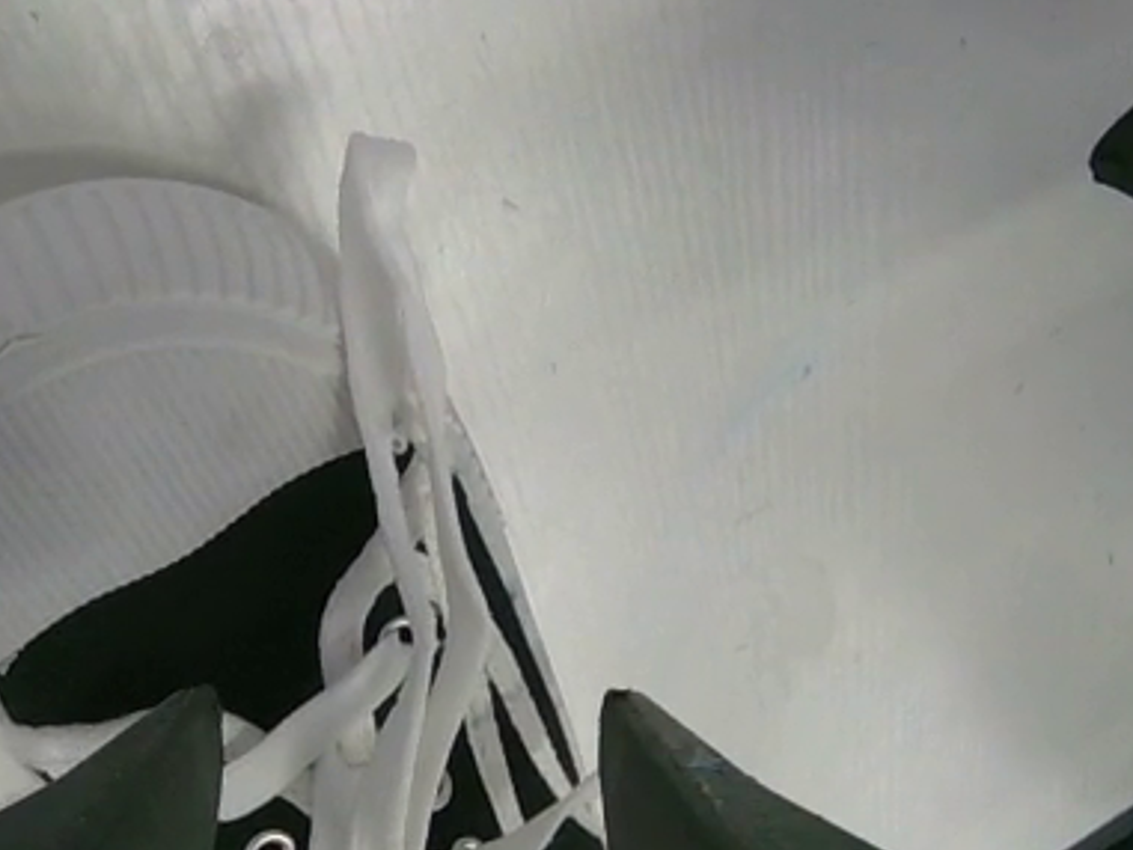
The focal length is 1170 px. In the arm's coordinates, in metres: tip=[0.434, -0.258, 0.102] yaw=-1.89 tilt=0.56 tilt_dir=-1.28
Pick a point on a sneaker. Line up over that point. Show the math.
Sneaker: pixel (153, 459)
Spot straight below the gripper: (281, 552)
Offset right in the image ≈ -0.017 m
Offset up in the image ≈ 0.021 m
Image right, in the arm's axes = (cos(yaw), sin(yaw)) = (cos(-1.89), sin(-1.89)) = (-0.314, -0.949)
Image up, in the arm's axes = (-sin(yaw), cos(yaw)) = (0.949, -0.314)
Move = offset right · image right + offset up · image up = -0.017 · (-0.314, -0.949) + 0.021 · (0.949, -0.314) = (0.025, 0.010) m
Goal = tip + move = (0.434, -0.258) + (0.025, 0.010) = (0.459, -0.248) m
Distance to move = √(0.025² + 0.010²) = 0.027 m
Lined up before moving (within 0.02 m)? 0.027 ≥ 0.02, so no
